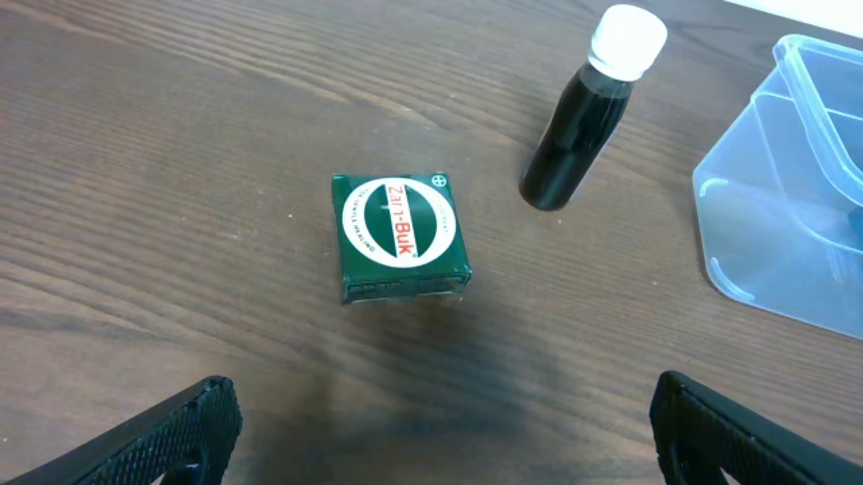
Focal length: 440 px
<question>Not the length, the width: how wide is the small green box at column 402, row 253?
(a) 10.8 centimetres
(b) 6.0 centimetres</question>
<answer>b</answer>
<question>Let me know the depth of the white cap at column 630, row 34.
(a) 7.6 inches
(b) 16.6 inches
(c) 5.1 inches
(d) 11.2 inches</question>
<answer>a</answer>
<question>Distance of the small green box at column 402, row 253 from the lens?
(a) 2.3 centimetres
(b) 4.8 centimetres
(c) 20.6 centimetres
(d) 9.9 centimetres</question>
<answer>c</answer>
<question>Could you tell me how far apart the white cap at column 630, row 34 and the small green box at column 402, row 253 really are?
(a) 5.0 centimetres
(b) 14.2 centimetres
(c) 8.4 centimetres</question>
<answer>b</answer>
